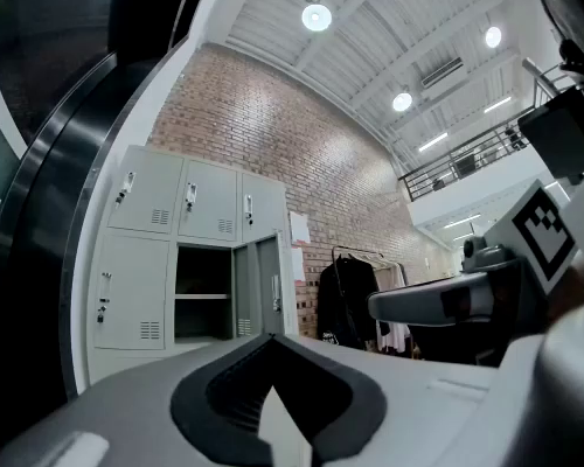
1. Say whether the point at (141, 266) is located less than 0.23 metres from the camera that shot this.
No
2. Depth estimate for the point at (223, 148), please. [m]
1.43 metres
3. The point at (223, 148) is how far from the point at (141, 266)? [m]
1.28 metres
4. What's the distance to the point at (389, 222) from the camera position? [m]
3.05 metres
